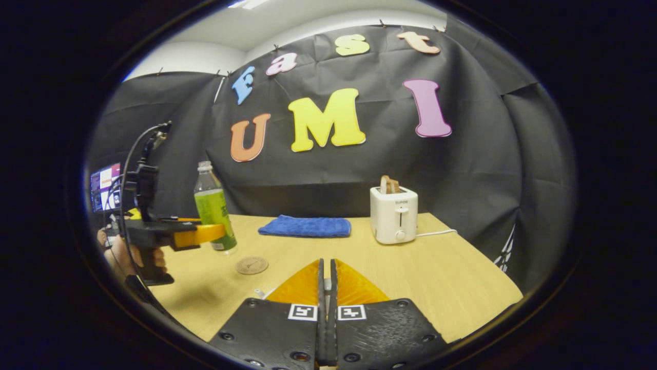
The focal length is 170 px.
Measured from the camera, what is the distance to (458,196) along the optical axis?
53.4 centimetres

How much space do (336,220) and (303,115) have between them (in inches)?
22.72

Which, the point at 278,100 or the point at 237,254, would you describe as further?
the point at 278,100

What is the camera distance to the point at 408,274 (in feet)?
0.94

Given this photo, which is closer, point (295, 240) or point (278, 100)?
point (295, 240)

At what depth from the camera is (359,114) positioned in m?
0.62

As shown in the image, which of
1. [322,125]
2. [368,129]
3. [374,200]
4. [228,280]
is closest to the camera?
[228,280]

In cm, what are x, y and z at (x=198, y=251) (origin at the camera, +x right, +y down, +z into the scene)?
(-46.1, 24.4, 39.1)

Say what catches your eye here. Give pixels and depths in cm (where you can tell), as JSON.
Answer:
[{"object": "white toaster", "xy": [394, 215], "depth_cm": 42.3}, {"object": "screen", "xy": [105, 188]}, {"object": "round coaster", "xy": [252, 265], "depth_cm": 35.7}, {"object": "folded blue cloth", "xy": [305, 226], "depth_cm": 60.4}, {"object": "water bottle", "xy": [214, 210]}]

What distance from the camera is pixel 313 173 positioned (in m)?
0.73

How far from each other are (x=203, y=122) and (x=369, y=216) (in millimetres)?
1382

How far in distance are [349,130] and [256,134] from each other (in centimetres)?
52.1

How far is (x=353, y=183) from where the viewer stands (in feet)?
2.22

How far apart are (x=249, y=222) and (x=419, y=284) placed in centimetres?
77.2

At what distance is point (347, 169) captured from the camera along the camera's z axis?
0.68 meters

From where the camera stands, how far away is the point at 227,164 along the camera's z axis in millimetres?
876

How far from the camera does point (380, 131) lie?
1.981 ft

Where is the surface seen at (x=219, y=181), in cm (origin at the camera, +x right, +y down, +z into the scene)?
(-75.1, -6.3, 91.9)
